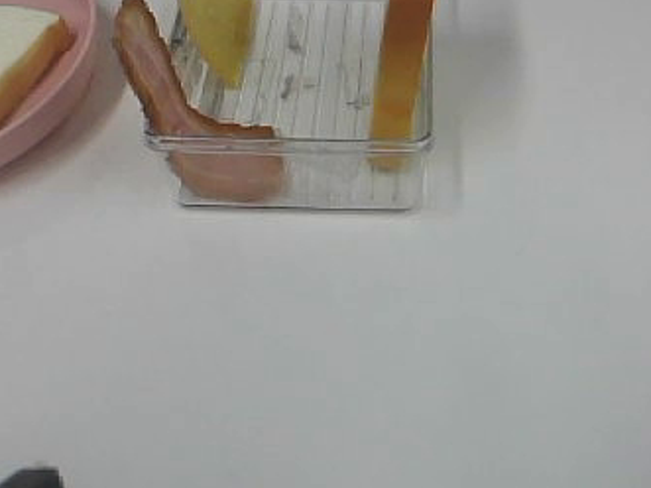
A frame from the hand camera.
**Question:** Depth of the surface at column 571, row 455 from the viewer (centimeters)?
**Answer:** 38.6cm

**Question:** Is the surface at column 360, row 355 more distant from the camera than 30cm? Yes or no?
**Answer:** yes

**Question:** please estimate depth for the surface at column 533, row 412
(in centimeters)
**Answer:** 39.9cm

